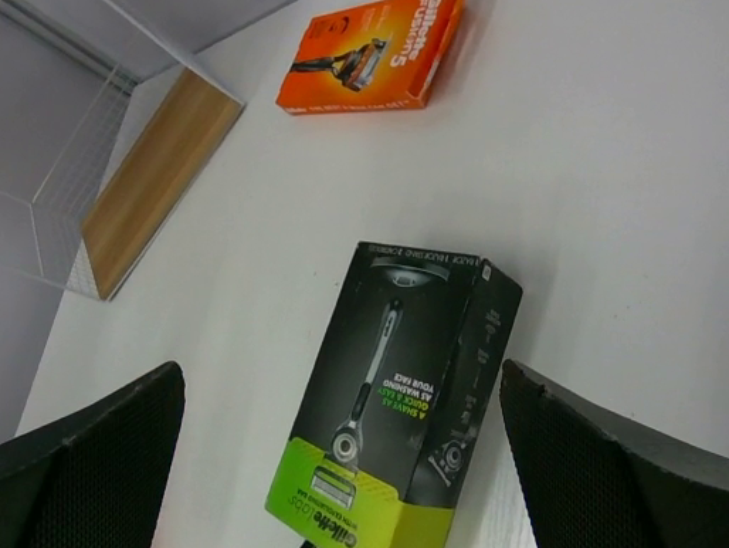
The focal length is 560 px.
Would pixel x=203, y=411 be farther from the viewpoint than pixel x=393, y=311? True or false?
True.
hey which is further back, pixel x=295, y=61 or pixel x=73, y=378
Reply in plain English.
Of pixel x=295, y=61 and pixel x=73, y=378, the one with the larger depth is pixel x=73, y=378.
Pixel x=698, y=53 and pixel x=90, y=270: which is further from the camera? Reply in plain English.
Given pixel x=698, y=53 and pixel x=90, y=270, the farther one from the lens is pixel x=90, y=270.
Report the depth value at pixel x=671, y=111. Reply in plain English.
Pixel x=671, y=111 lies at roughly 325 millimeters from the camera.
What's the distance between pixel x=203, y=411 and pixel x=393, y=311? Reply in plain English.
Taking depth into account, pixel x=203, y=411 and pixel x=393, y=311 are 251 millimeters apart.
